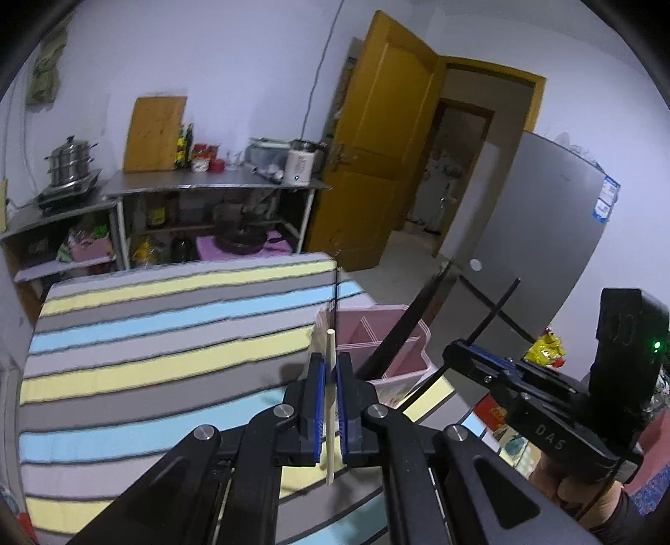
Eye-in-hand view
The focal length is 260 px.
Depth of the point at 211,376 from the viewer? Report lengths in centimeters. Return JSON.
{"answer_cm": 33.7}
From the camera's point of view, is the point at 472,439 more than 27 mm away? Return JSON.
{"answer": true}
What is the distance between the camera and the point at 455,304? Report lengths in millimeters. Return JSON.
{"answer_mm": 1154}
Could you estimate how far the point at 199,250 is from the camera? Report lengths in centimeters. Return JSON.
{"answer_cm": 127.2}
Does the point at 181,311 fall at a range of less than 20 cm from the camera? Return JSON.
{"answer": false}
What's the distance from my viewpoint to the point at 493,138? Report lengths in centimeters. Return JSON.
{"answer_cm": 202.2}
